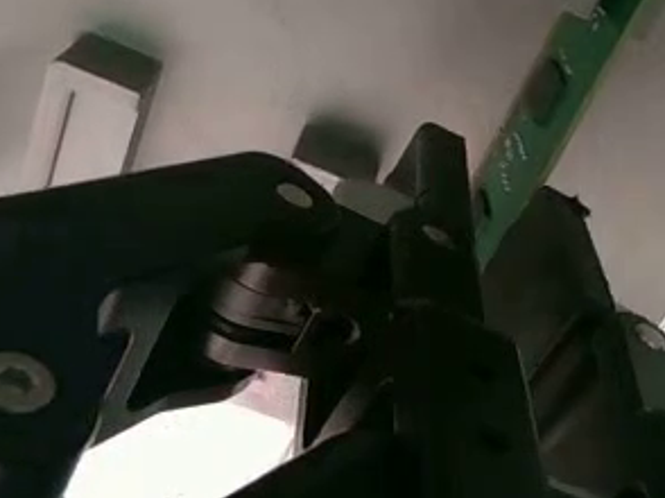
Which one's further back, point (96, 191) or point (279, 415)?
point (279, 415)
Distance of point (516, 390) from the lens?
9.2 centimetres
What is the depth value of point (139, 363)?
9.8 centimetres
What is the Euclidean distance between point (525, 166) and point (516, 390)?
7.5 centimetres
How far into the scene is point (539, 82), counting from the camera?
16.5 centimetres
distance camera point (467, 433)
8.2 centimetres
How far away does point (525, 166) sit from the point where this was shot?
15.8 centimetres
